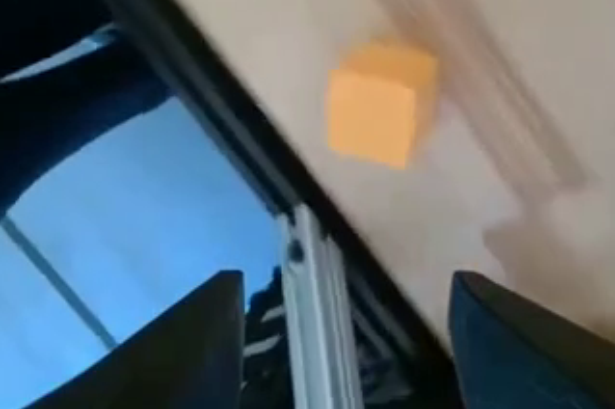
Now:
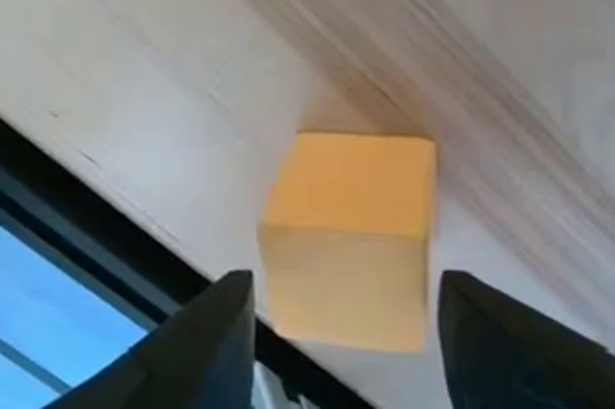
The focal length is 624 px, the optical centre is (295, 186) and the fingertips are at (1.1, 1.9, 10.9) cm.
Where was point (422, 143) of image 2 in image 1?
[433, 59]
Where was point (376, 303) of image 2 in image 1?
[386, 126]
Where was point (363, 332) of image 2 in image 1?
[375, 149]
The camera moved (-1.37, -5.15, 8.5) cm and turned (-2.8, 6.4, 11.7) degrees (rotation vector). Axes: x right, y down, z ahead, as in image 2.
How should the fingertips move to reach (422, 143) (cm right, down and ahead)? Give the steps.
In image 1: (433, 59)
Lens distortion: small
With the camera's turn undone = (433, 59) rotated by (2.8, -6.4, -11.7) degrees = (332, 11)
Shift in y = 11 − 143 = -132 px
Pixels from centre = 11 − 186 = -175 px
Depth = (focal length × move down − pixels from centre × move ahead) ÷ shift = (624 × (-5.15) − (-175) × 8.5) ÷ (-132) = (-3213.6 − (-1487.5)) ÷ (-132) = -1726.1 ÷ (-132) = 13.1 cm
Right of the camera = (x − centre x) × depth ÷ focal length = (422 − 295) × 13.1 ÷ 624 = 2.7 cm
Down from the camera = (y − centre y) × depth ÷ focal length = (143 − 186) × 13.1 ÷ 624 = -0.9 cm
From the fingertips = (right, down, depth) − fingertips = (2.7, -0.9, 13.1) − (1.1, 1.9, 10.9) = (1.6, -2.8, 2.2) cm
Between the fingers? no
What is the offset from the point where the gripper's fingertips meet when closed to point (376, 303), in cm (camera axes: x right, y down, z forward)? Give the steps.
In image 1: (386, 126)
Lens distortion: small
With the camera's turn undone = (386, 126) rotated by (2.8, -6.4, -11.7) degrees = (299, 86)
Shift in y = 86 − 303 = -217 px
Pixels from centre = 86 − 186 = -100 px
Depth = (focal length × move down − pixels from centre × move ahead) ÷ shift = (624 × (-5.15) − (-100) × 8.5) ÷ (-217) = (-3213.6 − (-850)) ÷ (-217) = -2363.6 ÷ (-217) = 10.9 cm
Right of the camera = (x − centre x) × depth ÷ focal length = (376 − 295) × 10.9 ÷ 624 = 1.4 cm
Down from the camera = (y − centre y) × depth ÷ focal length = (303 − 186) × 10.9 ÷ 624 = 2.0 cm
From the fingertips = (right, down, depth) − fingertips = (1.4, 2.0, 10.9) − (1.1, 1.9, 10.9) = (0.3, 0.1, 0.0) cm
Between the fingers? yes
